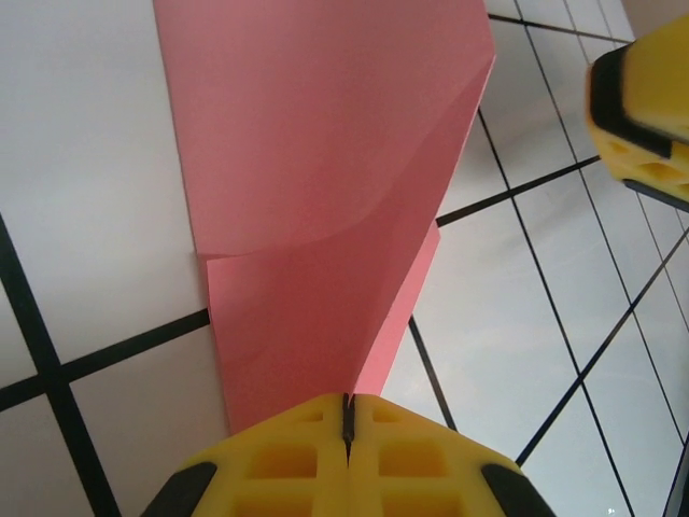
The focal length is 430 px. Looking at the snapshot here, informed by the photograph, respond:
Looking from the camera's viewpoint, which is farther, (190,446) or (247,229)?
(247,229)

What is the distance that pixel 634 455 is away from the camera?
23.3 cm

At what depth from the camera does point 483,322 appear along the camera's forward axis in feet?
0.570

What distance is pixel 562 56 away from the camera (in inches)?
12.06

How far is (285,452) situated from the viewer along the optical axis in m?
0.071

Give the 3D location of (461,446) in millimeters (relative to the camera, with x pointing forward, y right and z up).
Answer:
(68, 19, -30)

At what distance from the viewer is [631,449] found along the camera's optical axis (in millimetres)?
231

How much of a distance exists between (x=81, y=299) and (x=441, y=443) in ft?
0.253

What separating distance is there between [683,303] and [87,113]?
1.424 ft

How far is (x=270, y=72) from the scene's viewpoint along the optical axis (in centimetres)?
13.3

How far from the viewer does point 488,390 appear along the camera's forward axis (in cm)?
16.6

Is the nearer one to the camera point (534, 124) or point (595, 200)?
point (534, 124)

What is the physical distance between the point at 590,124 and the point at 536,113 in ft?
0.587

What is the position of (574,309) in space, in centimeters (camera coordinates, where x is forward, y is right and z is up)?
(22.6, 12.4, -2.6)

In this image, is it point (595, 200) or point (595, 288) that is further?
point (595, 200)

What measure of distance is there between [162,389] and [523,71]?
0.265 metres

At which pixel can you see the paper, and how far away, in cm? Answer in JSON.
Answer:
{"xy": [323, 162], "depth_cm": 13.0}

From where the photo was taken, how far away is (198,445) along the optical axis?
97mm
